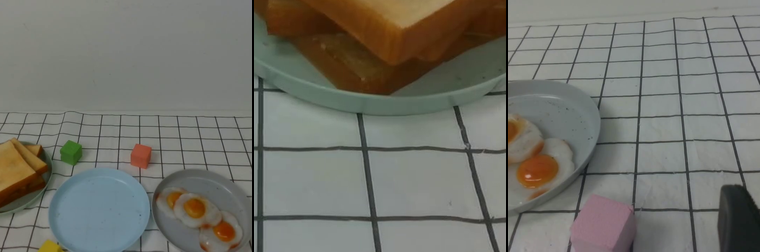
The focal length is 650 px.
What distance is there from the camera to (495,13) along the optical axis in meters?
0.346

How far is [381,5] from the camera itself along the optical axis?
286 mm

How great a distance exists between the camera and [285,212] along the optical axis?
0.897ft

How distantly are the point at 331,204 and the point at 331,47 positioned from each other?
84mm

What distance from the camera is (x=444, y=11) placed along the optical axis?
0.292 metres

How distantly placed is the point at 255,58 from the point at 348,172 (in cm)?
7.8

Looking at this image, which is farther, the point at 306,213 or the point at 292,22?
the point at 292,22

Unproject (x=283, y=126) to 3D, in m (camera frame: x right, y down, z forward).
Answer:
(-0.046, 0.000, 0.309)

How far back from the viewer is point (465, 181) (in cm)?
30.3

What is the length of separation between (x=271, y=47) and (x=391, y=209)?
0.117m

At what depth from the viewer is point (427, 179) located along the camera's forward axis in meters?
0.300

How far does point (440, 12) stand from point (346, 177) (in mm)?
82

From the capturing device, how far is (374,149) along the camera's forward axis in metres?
0.308

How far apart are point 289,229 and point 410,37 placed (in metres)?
0.095

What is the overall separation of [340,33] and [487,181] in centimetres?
10.0

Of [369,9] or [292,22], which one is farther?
[292,22]

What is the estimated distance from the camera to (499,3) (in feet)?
1.146

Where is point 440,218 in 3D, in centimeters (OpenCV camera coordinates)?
(2.5, 4.0, 28.5)

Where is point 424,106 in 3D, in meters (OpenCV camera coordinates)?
(0.021, -0.009, 0.321)

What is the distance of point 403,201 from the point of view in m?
0.289
